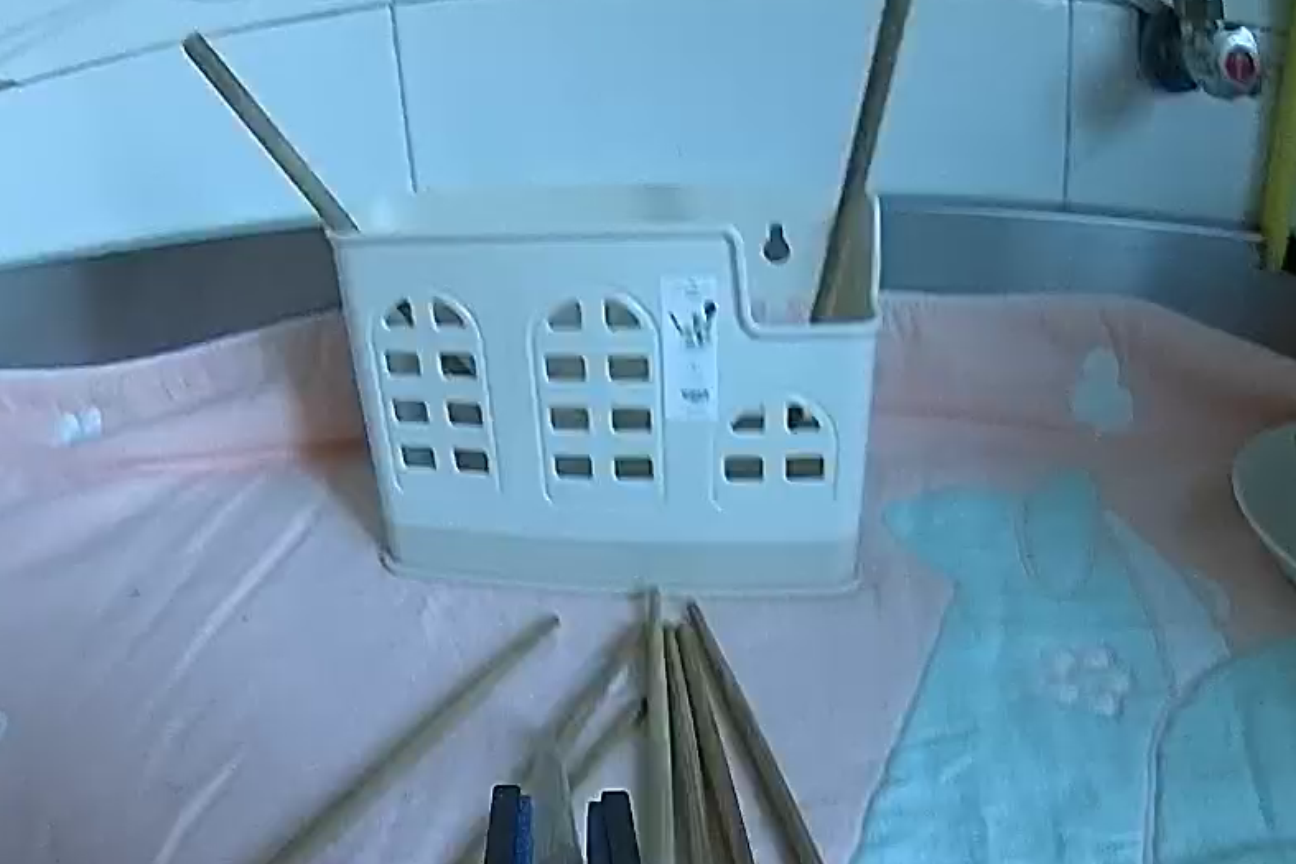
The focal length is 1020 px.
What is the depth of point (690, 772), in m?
0.296
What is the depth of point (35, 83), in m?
0.474
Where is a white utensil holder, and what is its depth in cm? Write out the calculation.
Location: (598, 387)
Opposite edges: (362, 395), (872, 387)
Apparent size = √((872 - 362)² + (395 - 387)²) = 510 px
Real size ≈ 18.6 cm
Depth = focal length × real size / apparent size = 1020 × 18.6 / 510 = 37.2 cm
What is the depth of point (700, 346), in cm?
33.0
